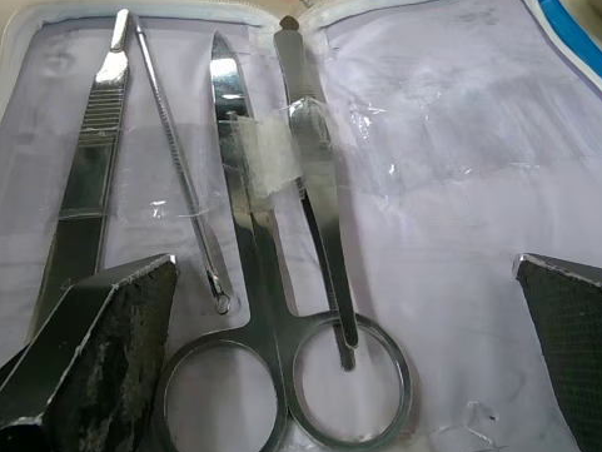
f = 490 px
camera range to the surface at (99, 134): 4.8 inches
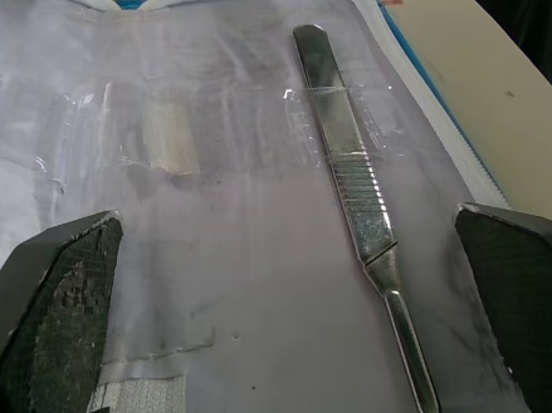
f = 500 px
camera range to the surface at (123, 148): 4.5 inches
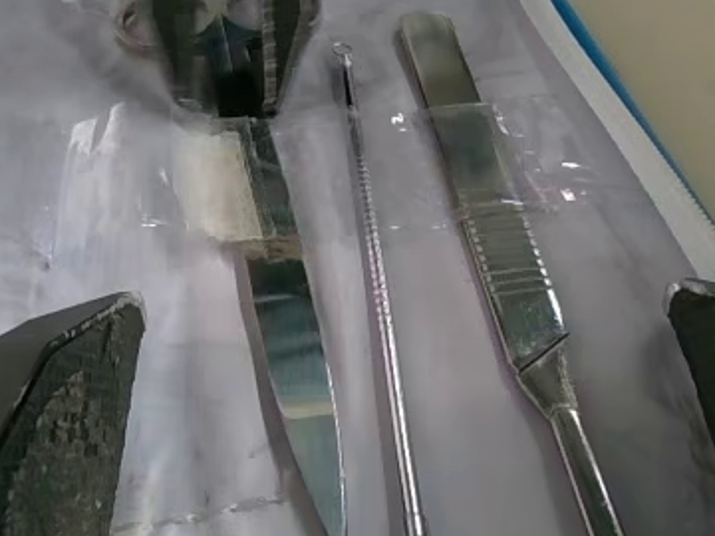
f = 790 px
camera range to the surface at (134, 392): 3.9 inches
